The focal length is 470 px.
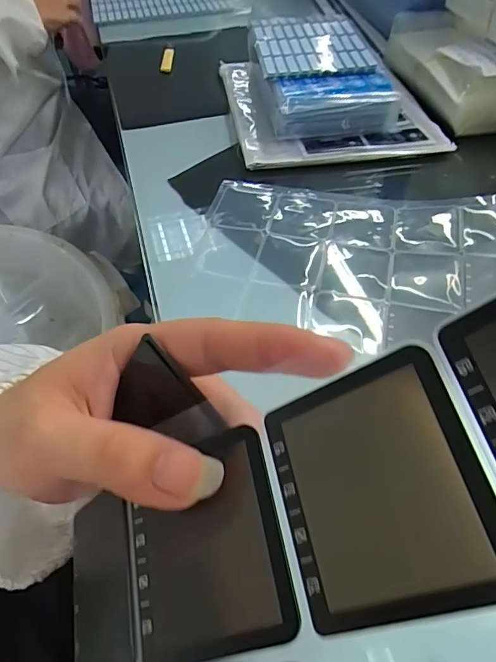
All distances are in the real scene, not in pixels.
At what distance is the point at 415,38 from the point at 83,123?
1.865 ft

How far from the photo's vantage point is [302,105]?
1.467 feet

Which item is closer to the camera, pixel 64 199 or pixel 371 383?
pixel 371 383

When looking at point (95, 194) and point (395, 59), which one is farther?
point (95, 194)

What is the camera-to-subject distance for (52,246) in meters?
0.719

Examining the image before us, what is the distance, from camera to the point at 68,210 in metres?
0.806

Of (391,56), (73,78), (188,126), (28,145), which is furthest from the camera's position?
(73,78)

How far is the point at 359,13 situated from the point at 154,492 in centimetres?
89.6

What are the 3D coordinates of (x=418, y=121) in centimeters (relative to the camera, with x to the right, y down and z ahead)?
(17.8, -21.9, 48.7)

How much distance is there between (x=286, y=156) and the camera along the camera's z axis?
45.6cm

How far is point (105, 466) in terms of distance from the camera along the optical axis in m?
0.136

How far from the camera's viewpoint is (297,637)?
0.365 ft

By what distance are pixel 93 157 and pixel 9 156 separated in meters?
0.134

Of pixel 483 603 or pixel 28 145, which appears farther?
pixel 28 145

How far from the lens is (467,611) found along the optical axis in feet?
0.302

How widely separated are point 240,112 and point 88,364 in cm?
42.2

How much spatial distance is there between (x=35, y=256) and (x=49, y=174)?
0.148 meters

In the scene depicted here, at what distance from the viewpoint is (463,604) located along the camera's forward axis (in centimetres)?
9.3

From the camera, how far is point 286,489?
12.4cm

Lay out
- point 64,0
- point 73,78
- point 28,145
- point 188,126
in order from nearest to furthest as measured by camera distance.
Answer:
1. point 188,126
2. point 64,0
3. point 28,145
4. point 73,78

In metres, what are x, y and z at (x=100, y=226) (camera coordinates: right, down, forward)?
(-0.271, -0.192, 0.854)

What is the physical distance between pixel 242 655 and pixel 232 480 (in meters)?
0.050

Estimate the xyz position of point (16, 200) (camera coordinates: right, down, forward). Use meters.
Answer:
(-0.404, -0.228, 0.813)
